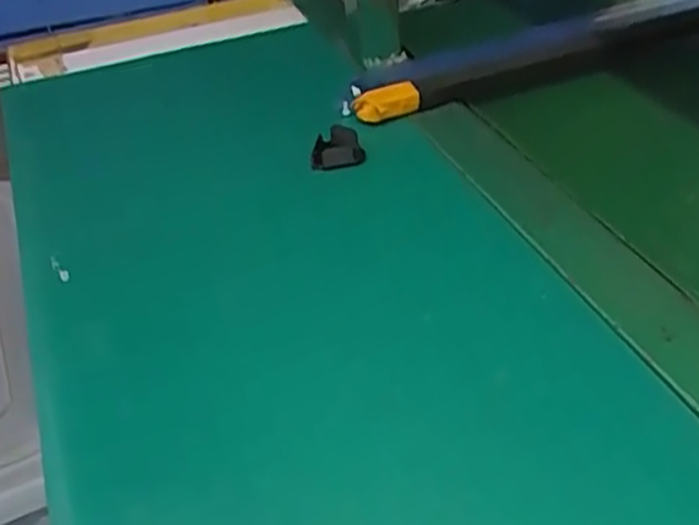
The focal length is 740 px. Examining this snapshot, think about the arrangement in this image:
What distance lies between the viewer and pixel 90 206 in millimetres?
919

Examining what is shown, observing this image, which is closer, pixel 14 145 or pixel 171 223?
pixel 14 145

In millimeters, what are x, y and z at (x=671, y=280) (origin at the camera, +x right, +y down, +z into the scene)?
(190, 11, 437)

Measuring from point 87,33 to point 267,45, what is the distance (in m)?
0.189

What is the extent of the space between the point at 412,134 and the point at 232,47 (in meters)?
0.295

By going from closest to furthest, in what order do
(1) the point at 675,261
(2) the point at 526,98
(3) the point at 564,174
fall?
(1) the point at 675,261 < (2) the point at 526,98 < (3) the point at 564,174

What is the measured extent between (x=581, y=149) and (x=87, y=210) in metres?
0.592

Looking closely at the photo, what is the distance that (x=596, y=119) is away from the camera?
0.710 metres

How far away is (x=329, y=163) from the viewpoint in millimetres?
546

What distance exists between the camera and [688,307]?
414mm

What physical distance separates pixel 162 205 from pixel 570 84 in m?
0.540

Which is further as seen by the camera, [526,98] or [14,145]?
[14,145]

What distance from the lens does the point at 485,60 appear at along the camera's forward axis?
23.92 inches

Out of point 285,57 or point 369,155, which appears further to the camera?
point 285,57

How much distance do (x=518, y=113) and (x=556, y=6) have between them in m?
0.355

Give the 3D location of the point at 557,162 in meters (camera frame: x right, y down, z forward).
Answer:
(0.206, -0.099, 0.734)

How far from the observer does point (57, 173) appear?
2.788ft

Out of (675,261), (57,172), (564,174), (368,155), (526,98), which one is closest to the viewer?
(675,261)

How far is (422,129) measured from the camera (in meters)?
0.570

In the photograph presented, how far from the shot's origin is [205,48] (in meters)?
0.739

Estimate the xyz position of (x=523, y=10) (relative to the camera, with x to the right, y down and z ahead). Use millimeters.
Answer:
(213, -309, 908)

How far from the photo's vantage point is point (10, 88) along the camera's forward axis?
69.6cm

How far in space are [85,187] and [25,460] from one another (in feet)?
1.037
